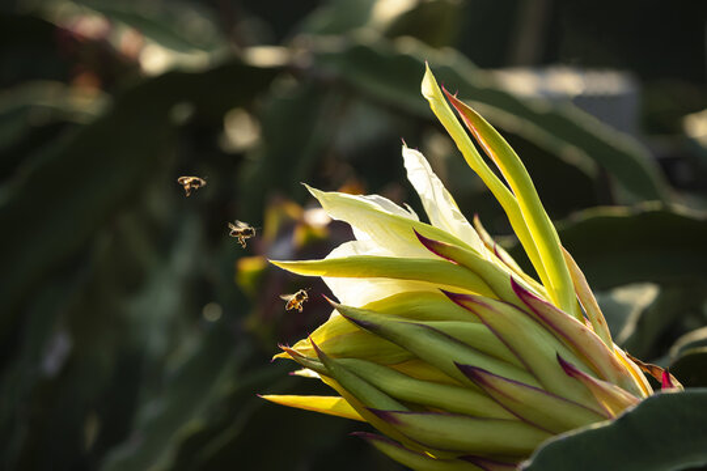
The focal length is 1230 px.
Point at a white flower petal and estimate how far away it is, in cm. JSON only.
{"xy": [375, 221], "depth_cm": 55.5}
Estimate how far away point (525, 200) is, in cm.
57.4
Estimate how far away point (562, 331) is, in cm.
54.1
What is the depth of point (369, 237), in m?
0.572
